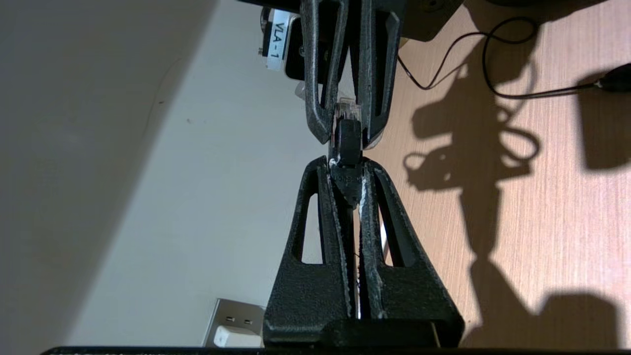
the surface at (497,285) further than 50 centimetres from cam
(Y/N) N
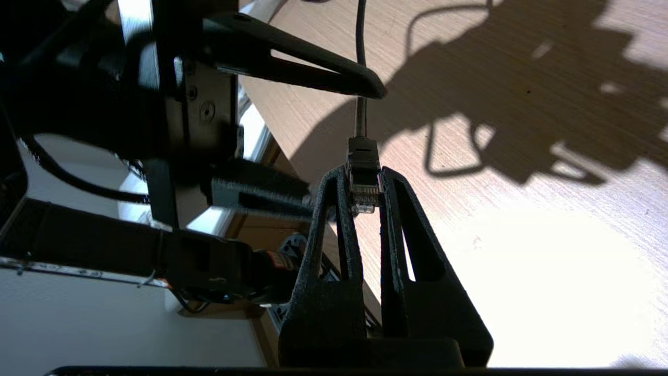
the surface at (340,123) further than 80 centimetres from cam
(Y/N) N
